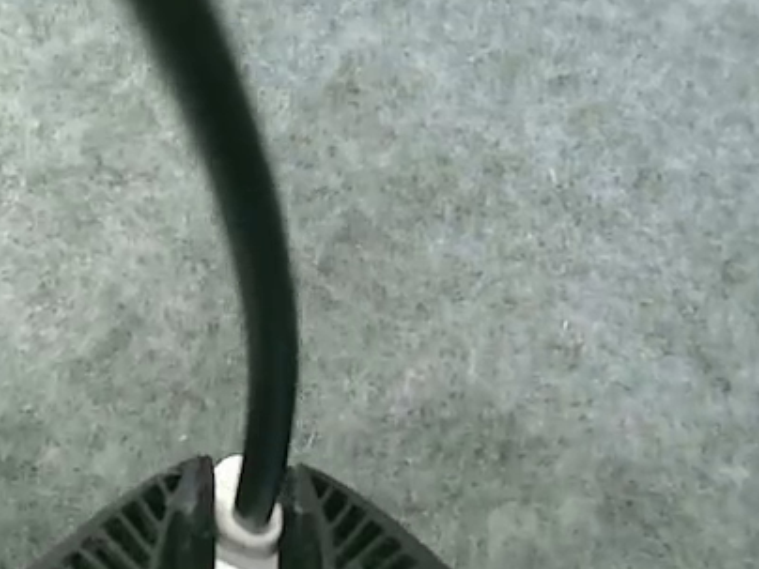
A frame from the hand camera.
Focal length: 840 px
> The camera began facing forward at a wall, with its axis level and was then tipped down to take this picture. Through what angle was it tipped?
73°
